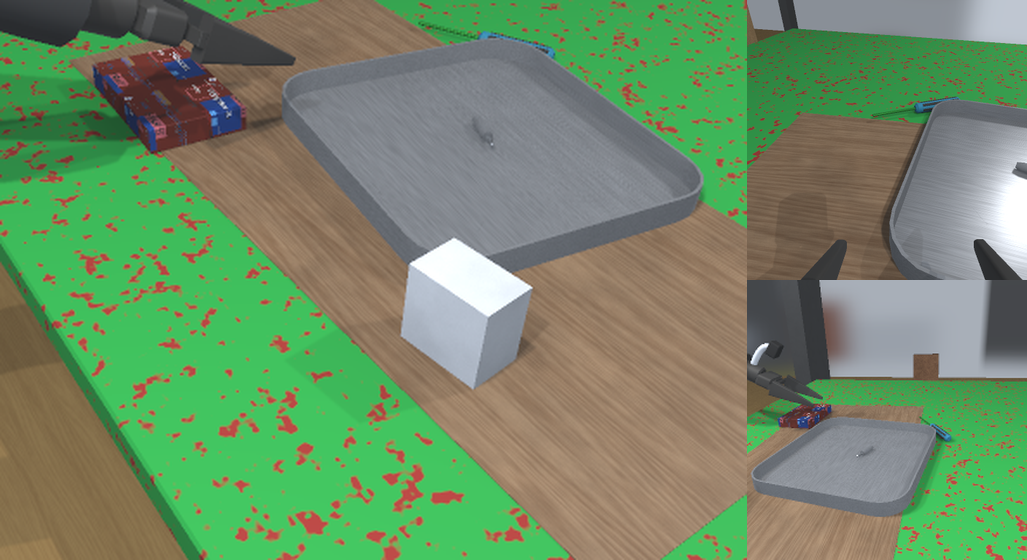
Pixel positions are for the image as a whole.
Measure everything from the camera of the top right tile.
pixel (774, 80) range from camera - 47.3 cm.
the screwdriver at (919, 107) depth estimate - 35.9 cm.
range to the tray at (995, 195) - 23.1 cm.
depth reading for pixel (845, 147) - 29.9 cm.
